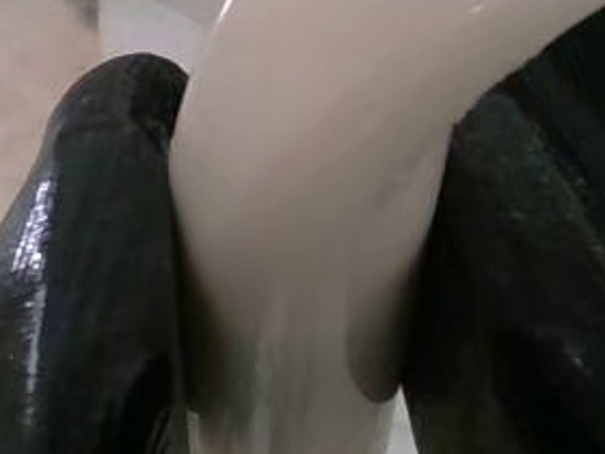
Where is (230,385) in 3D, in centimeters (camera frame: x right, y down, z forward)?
(-0.6, 1.4, 7.8)

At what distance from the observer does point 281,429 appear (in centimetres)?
8.2

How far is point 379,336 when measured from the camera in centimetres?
7.6

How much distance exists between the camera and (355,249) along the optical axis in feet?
0.22

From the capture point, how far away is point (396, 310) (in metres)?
0.07

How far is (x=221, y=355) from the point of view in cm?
7.5

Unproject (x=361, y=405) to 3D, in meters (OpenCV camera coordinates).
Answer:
(0.005, 0.016, 0.084)

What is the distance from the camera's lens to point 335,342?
2.92 inches

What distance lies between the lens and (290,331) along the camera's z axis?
0.07 metres

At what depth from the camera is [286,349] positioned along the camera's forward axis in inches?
2.90

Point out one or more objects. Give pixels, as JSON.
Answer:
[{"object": "curved cream dustpan handle", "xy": [428, 9]}]
